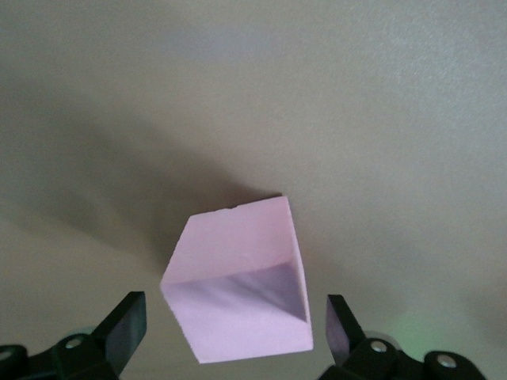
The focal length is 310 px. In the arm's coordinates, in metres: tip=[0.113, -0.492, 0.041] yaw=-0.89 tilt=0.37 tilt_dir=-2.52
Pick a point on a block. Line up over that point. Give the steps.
Block: at (233, 285)
Going straight down, the gripper lands at: (236, 309)
Error right in the picture ≈ 0.002 m
Error up in the picture ≈ 0.032 m
Picture right, in the arm's axes = (cos(yaw), sin(yaw)) = (cos(-0.89), sin(-0.89)) = (0.629, -0.777)
Picture up, in the arm's axes = (-sin(yaw), cos(yaw)) = (0.777, 0.629)
Move = error right × picture right + error up × picture up = 0.002 × (0.629, -0.777) + 0.032 × (0.777, 0.629) = (0.026, 0.019) m
Target = tip + move = (0.113, -0.492) + (0.026, 0.019) = (0.139, -0.473) m
Length of the move = √(0.026² + 0.019²) = 0.032 m
Already lined up (within 0.02 m)? 0.032 ≥ 0.02, so no
